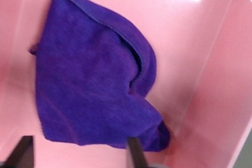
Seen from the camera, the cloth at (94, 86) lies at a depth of 24.5 cm.
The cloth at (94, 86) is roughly 13.4 cm across.
